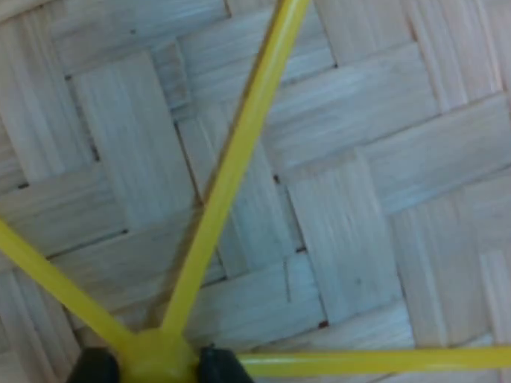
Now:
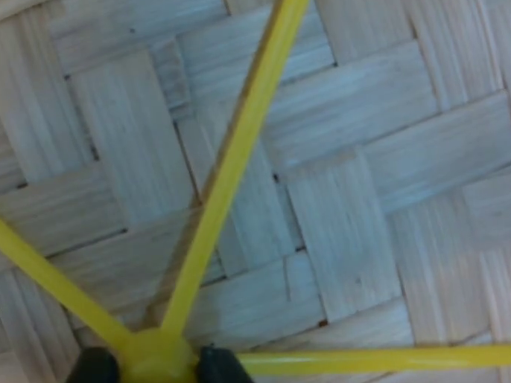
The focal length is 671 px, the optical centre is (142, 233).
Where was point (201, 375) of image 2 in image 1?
on the gripper
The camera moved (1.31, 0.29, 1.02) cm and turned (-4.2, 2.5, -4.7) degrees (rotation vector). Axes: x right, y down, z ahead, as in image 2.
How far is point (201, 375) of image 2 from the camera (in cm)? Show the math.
Same point in image 1: it moves with the camera, so can't triangulate
Estimated depth ≈ 10.7 cm
